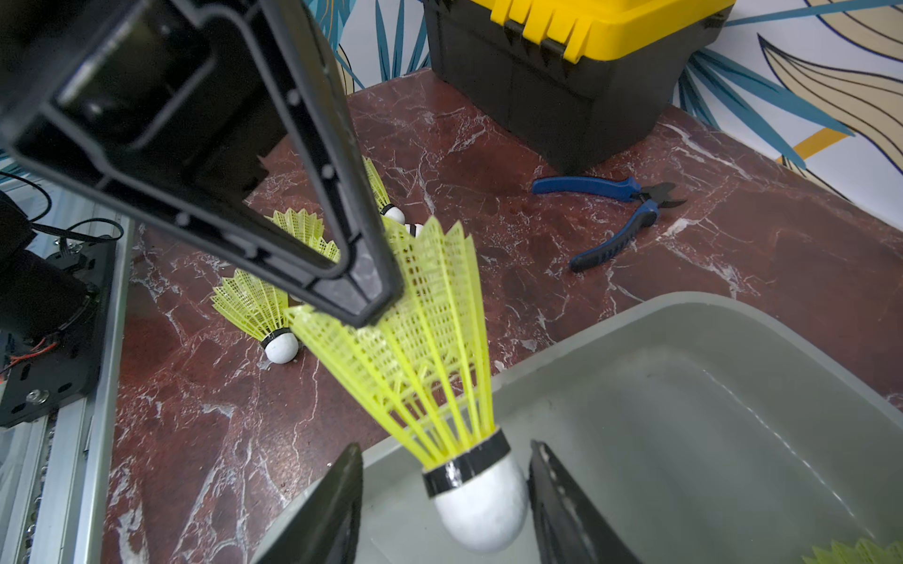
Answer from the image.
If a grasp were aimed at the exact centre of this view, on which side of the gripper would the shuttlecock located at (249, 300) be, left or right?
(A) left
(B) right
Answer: (A)
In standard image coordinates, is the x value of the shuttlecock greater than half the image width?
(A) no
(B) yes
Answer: (A)
